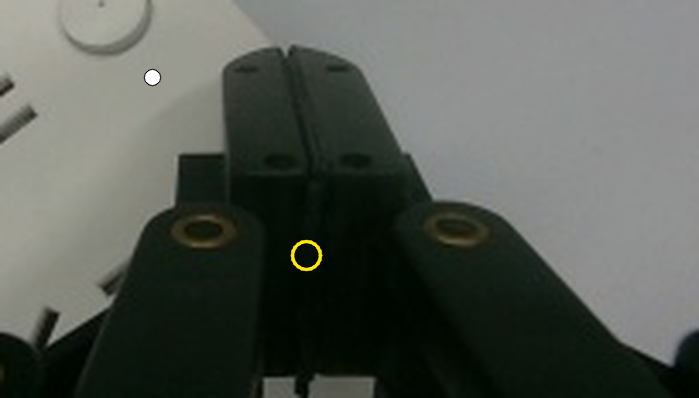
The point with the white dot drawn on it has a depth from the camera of 11 cm.
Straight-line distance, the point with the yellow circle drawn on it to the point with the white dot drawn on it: 5 cm.
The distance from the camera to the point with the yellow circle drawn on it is 8 cm.
